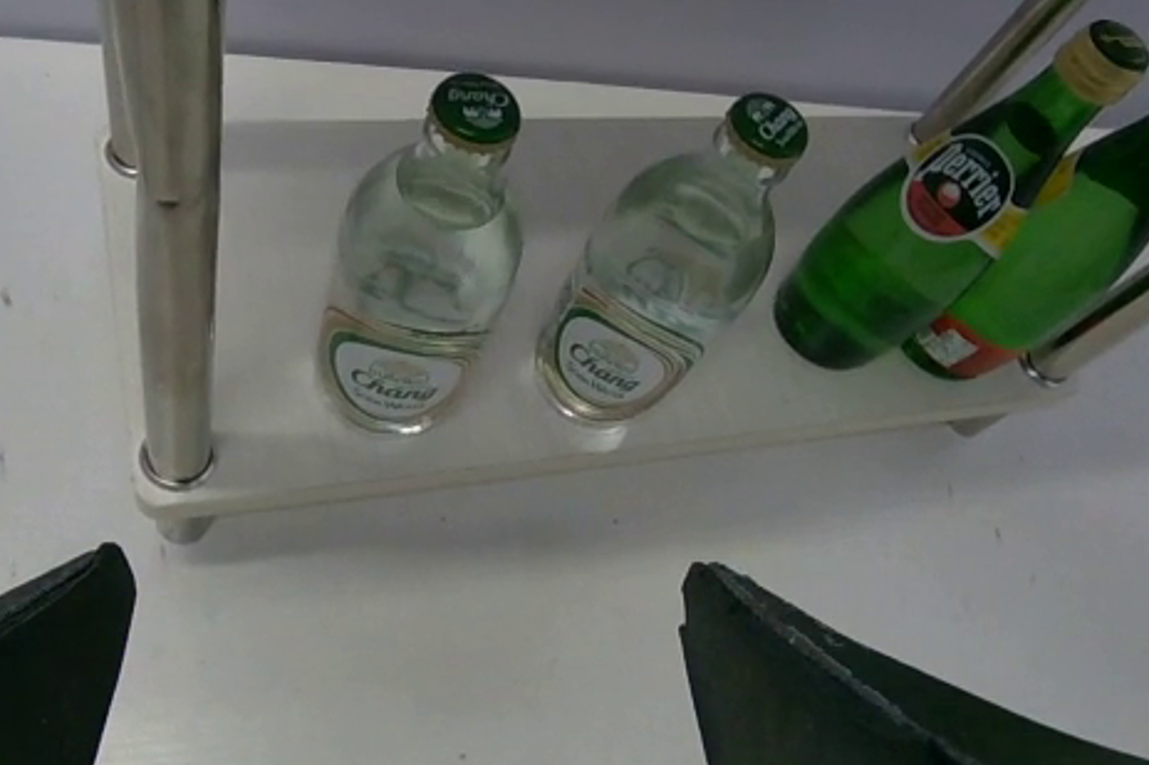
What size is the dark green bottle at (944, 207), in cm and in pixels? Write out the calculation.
Actual size ≈ 18.4 cm
Edges: (799, 353), (1124, 27)
Apparent size = sqrt((1124 - 799)^2 + (353 - 27)^2) = 460 px
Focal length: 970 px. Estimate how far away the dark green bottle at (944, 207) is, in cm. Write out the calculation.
Depth = focal length * actual size / apparent size = 970 * 18.4 / 460 = 38.8 cm
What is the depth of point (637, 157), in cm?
52.4
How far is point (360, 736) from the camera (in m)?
0.43
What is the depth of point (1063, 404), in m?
0.61
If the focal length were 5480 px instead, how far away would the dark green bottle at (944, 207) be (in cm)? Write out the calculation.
Depth = focal length * actual size / apparent size = 5480 * 18.4 / 460 = 219.2 cm
